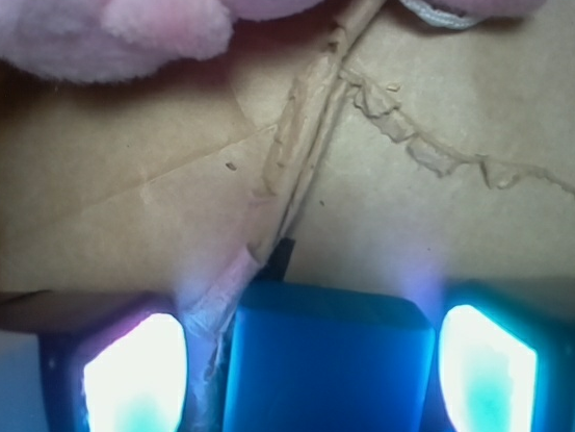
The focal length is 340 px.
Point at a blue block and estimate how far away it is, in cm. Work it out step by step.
Location: (330, 362)
Edge pixels: (231, 358), (426, 379)
Apparent size = √((426 - 231)² + (379 - 358)²) = 196 px
Actual size ≈ 3.0 cm
Distance = focal length · actual size / apparent size = 340 · 3.0 / 196 = 5.2 cm
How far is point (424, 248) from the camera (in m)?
0.063
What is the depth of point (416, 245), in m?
0.063
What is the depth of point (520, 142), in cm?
6.1
